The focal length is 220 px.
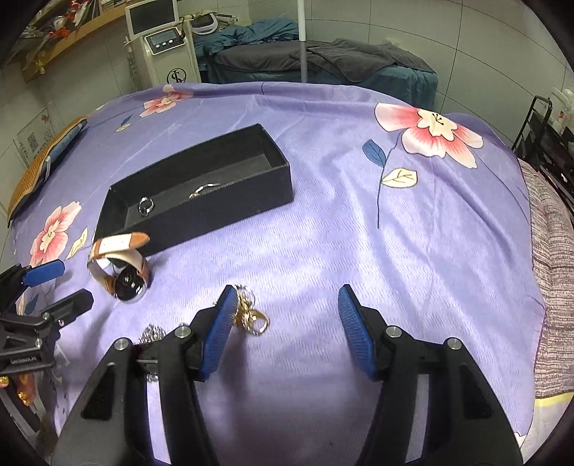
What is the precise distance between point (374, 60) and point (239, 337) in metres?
0.823

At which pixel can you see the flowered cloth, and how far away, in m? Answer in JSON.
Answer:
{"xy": [358, 214], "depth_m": 0.163}

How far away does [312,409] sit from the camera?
96 millimetres

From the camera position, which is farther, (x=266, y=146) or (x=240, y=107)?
(x=240, y=107)

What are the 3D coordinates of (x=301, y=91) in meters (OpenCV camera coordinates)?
(0.028, -0.252, 0.336)

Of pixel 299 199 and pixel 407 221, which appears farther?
pixel 299 199

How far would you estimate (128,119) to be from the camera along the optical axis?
0.434m

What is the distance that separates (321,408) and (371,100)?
408 mm

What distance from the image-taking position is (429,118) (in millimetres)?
224

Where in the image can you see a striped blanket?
(553, 286)

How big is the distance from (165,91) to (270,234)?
1.919ft

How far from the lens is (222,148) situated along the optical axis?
0.230 meters

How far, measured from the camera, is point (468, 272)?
132 millimetres

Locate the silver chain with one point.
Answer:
[153, 333]

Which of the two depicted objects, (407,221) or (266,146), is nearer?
(407,221)

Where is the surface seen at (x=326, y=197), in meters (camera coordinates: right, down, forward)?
(0.036, -0.030, 0.191)

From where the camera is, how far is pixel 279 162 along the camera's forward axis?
7.73 inches

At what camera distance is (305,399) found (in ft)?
0.332

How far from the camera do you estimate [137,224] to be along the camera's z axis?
0.153m

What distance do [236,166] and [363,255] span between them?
0.180 meters
